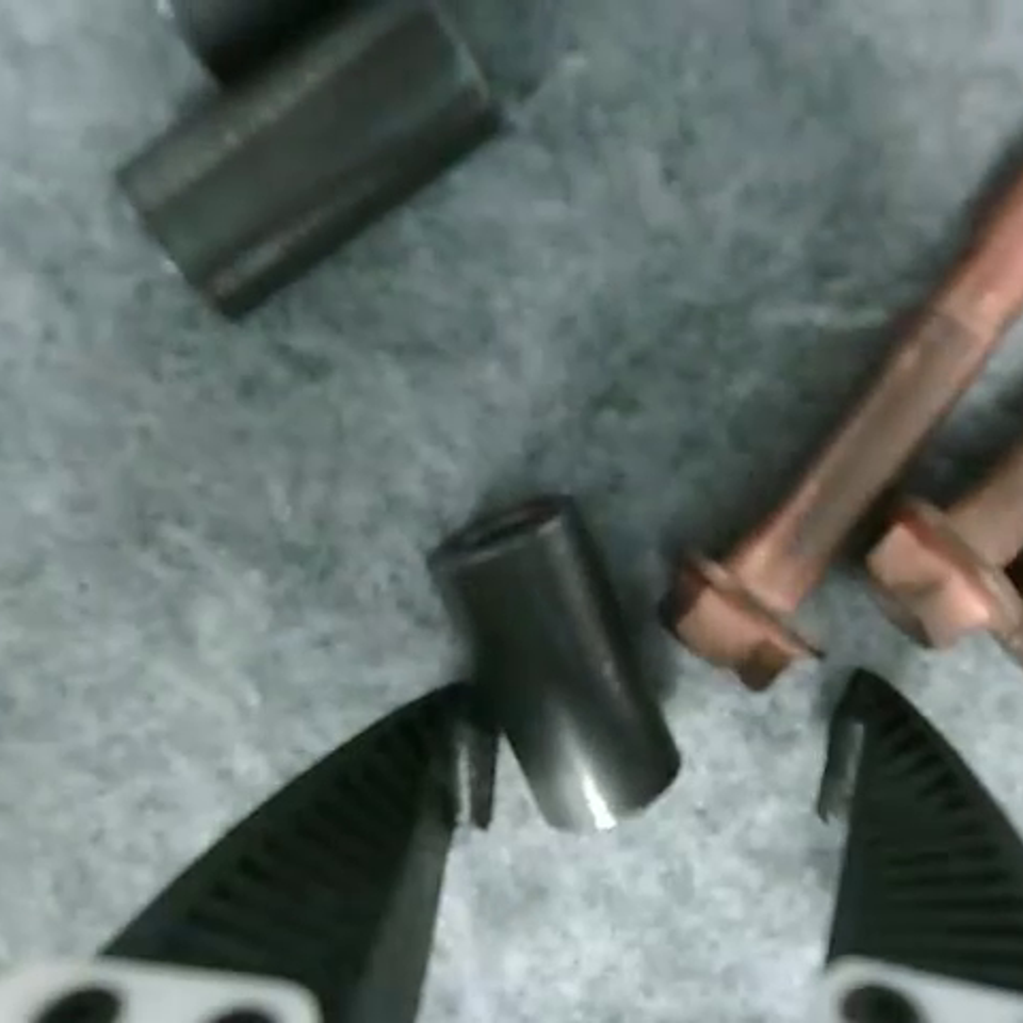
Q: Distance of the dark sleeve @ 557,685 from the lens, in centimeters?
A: Looks like 10.4 centimeters.
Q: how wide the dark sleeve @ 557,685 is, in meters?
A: 0.018 meters wide.
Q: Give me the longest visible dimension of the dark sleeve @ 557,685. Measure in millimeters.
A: 37 millimeters, roughly.
